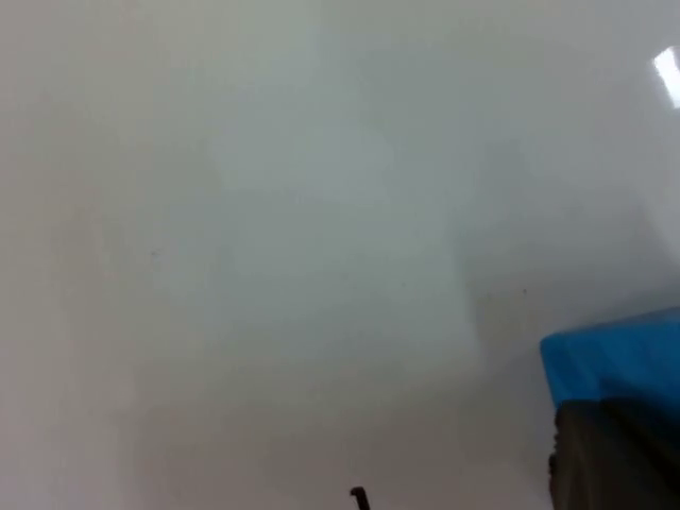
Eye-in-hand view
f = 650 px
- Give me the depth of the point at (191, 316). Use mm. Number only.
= 130
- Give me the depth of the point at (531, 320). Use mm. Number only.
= 152
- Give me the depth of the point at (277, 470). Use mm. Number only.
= 130
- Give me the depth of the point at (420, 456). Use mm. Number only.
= 139
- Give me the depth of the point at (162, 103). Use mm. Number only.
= 136
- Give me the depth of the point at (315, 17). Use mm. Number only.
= 149
